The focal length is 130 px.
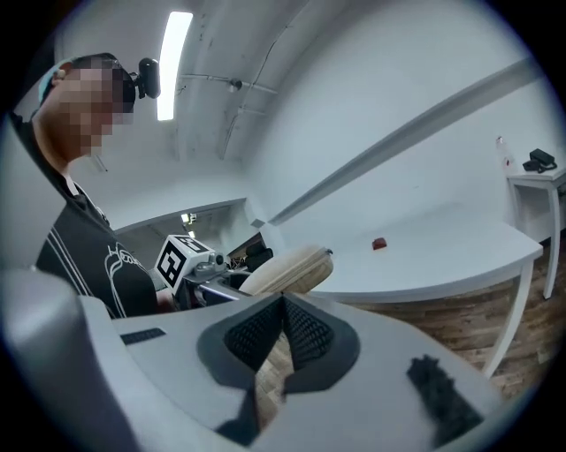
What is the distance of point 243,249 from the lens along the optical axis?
156.71 inches

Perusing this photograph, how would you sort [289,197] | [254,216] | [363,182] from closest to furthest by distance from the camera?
[363,182] < [289,197] < [254,216]

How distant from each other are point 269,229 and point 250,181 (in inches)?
40.21

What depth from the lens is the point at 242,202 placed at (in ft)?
8.717

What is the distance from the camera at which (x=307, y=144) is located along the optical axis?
4.653 feet

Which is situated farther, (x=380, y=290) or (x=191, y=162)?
(x=191, y=162)

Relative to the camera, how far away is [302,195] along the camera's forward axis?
66.71 inches

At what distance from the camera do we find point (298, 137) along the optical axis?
4.842 feet

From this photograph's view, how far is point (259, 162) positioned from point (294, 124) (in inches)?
36.89

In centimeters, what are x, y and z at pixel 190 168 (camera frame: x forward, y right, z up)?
(199.9, -165.9, 99.6)

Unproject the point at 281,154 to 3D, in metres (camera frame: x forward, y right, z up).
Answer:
(1.752, -0.030, 0.985)

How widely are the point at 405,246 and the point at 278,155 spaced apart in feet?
6.006

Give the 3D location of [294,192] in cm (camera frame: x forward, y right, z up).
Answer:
(178.5, 14.0, 42.3)

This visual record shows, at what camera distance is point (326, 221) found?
168.9 cm

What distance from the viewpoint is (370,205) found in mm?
1220

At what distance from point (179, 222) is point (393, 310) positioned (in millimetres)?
5387

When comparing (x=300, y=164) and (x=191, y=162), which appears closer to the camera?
(x=300, y=164)

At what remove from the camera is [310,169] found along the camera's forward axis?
1.481 metres

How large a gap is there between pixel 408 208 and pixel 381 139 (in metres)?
0.656

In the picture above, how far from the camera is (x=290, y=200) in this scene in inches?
73.99

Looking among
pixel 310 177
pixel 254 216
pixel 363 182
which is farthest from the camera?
pixel 254 216

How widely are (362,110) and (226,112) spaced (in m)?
1.971

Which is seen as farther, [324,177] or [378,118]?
[324,177]
